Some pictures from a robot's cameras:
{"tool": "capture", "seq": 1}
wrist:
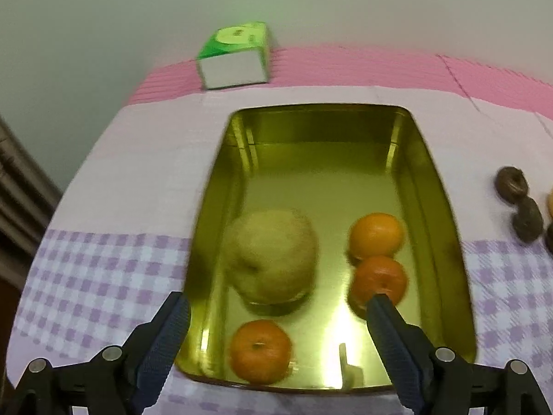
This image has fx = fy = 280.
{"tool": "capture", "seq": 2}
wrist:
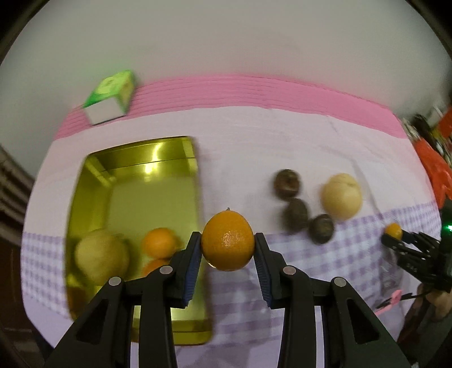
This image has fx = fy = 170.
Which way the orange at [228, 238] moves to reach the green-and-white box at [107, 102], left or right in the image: left.
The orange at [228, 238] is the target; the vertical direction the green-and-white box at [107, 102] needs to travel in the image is down.
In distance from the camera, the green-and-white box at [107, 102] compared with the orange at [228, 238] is farther.
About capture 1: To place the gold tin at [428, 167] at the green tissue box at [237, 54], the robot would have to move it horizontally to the left in the image.
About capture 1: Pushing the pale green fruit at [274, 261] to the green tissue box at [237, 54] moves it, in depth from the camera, farther
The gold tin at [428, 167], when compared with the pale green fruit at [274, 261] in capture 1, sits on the right.
